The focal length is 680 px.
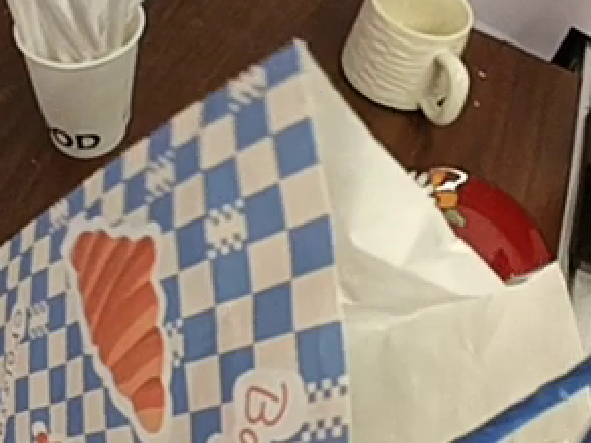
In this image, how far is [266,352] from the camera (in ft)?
0.478

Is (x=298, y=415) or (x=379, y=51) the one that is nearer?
(x=298, y=415)

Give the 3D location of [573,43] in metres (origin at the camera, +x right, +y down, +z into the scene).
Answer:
(0.314, -0.205, 0.713)

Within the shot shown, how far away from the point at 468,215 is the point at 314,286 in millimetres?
400

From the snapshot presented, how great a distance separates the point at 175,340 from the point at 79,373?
0.154 feet

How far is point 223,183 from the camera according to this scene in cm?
17.8

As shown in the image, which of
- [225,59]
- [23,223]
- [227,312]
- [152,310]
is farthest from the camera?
[225,59]

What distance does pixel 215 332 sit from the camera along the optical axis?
0.160 metres

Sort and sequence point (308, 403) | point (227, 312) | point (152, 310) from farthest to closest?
point (152, 310)
point (227, 312)
point (308, 403)

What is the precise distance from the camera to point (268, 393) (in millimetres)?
141

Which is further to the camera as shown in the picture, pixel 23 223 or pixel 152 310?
pixel 23 223

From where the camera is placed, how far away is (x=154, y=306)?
181mm

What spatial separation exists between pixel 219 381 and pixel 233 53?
47.9 centimetres

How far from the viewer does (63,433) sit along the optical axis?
0.192 metres

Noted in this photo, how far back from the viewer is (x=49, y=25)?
15.60 inches

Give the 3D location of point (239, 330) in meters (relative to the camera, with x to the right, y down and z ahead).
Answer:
(-0.013, 0.025, 0.155)

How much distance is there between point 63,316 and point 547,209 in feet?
1.471

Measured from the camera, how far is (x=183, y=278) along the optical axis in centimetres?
17.8

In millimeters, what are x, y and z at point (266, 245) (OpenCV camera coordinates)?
(-7, 6, 160)

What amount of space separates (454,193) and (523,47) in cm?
31.0

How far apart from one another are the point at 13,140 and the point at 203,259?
1.285 ft

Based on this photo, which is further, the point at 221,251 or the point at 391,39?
the point at 391,39

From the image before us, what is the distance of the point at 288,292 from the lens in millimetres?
149
